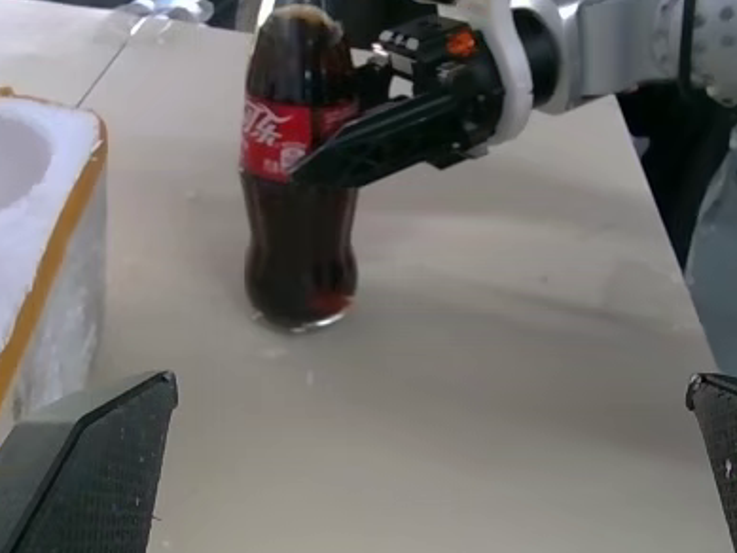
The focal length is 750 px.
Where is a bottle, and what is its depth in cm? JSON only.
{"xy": [300, 271], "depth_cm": 33.9}
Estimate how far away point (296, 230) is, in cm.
32.3
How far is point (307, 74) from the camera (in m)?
0.288
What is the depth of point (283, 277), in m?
0.341
